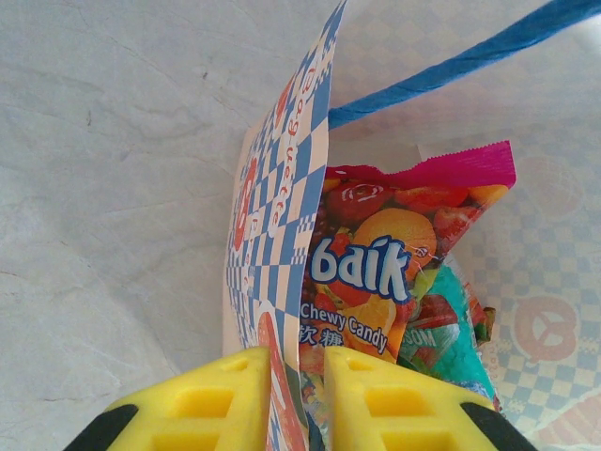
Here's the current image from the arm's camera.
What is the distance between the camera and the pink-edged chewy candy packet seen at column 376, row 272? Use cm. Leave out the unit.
19.5
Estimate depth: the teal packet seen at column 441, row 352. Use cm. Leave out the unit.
20.2
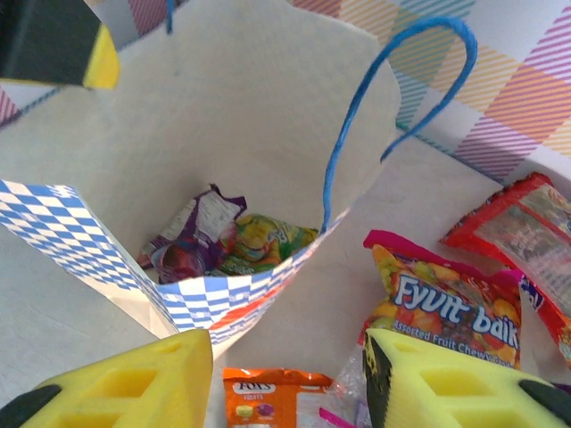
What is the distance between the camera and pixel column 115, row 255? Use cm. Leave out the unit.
25.5
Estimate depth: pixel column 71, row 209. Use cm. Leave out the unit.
20.1
